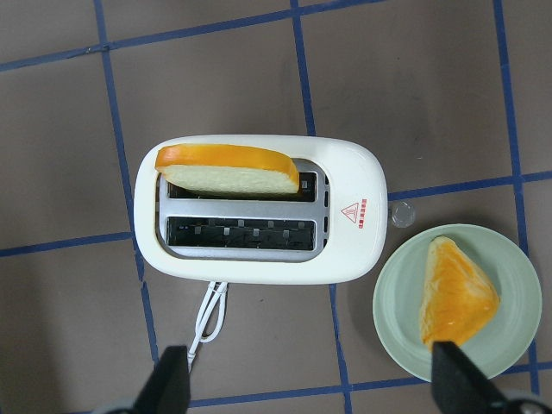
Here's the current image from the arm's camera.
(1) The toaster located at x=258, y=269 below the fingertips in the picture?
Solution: No.
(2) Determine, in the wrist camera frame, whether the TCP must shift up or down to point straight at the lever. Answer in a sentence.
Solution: To be aimed dead at the lever, I should move in my camera view up.
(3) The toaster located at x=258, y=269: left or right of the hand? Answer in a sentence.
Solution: For alignment with the toaster, the direction of travel is left.
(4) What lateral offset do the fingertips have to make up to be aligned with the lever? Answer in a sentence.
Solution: The lateral offset of the lever from the gripper fingertips is 97mm to the right.
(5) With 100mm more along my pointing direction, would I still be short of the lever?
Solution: yes
